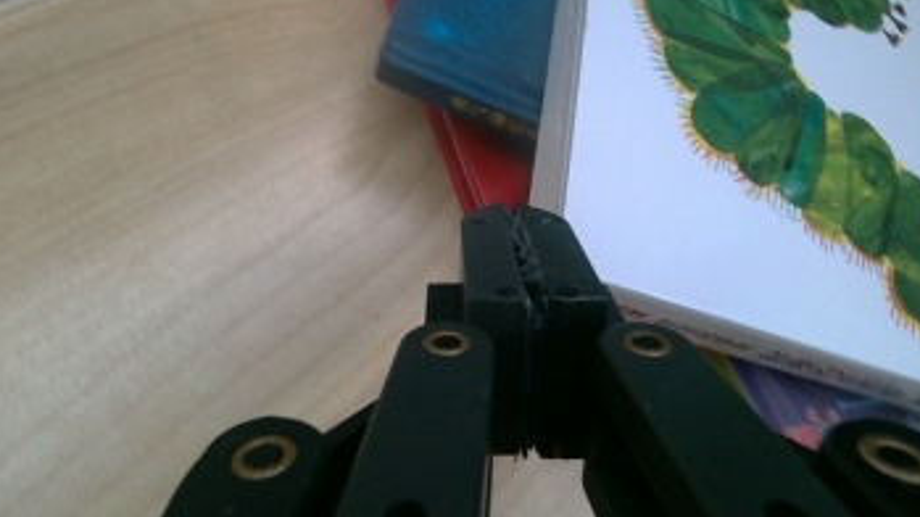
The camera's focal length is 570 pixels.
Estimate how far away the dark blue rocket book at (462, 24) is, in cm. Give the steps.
Real size ~ 3.9 cm
Opposite edges: (393, 14), (550, 37)
Apparent size = sqrt((550 - 393)**2 + (37 - 14)**2) = 159 px
Depth = focal length * real size / apparent size = 570 * 3.9 / 159 = 14.0 cm
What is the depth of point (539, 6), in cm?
14.4
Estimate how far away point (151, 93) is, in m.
0.133
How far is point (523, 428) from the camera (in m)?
0.083
